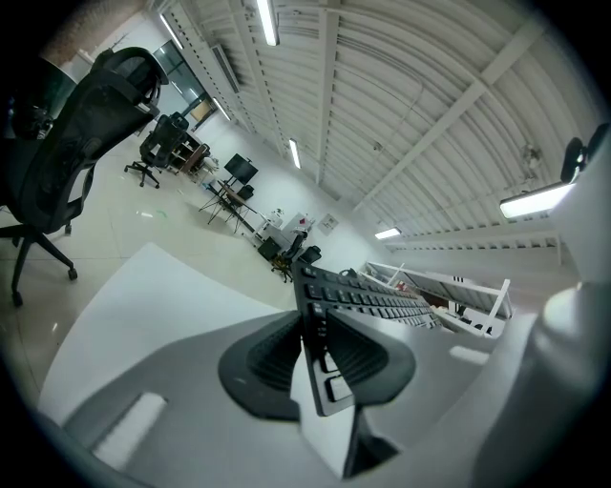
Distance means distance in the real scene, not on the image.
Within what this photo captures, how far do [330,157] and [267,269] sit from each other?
2999mm

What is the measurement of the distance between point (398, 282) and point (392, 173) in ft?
6.373

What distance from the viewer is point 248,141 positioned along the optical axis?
4.593 metres

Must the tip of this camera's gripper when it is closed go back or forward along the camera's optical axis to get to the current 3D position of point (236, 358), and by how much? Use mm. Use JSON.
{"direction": "back", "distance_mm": 33}

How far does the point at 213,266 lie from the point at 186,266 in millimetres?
1636

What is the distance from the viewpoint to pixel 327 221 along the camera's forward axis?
4457mm

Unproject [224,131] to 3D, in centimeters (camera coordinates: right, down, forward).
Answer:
(-337.6, -448.9, 453.8)

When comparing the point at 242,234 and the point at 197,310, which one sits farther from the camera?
the point at 242,234

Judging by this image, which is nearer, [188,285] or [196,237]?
[188,285]

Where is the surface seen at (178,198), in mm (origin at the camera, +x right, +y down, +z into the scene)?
(-2427, -803, 2108)

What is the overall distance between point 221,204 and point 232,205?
0.342 metres

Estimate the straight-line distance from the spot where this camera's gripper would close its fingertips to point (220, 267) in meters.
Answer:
2.097

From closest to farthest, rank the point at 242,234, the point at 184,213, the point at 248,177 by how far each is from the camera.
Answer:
the point at 184,213, the point at 242,234, the point at 248,177

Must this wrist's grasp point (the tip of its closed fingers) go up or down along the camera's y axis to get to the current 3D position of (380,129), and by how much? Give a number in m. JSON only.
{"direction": "up", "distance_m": 1.668}

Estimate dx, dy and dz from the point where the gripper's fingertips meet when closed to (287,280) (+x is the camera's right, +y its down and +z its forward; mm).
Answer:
(-497, 879, 3256)

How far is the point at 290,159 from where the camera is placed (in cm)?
458.6

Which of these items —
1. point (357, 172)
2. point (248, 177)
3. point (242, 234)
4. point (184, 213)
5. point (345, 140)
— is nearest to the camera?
point (184, 213)

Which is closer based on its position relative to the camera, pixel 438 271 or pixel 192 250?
pixel 192 250

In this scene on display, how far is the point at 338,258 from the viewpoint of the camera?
4.347 metres

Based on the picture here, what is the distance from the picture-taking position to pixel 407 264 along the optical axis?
11.664 feet

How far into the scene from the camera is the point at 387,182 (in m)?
2.295

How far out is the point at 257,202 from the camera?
4.538 meters

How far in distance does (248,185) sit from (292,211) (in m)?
1.776

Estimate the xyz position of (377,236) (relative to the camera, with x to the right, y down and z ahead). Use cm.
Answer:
(196.3, -13.8, 389.3)

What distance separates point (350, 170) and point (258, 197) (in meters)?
3.028

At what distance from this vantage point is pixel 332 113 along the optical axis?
197.2 centimetres

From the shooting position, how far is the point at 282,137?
389.9 centimetres
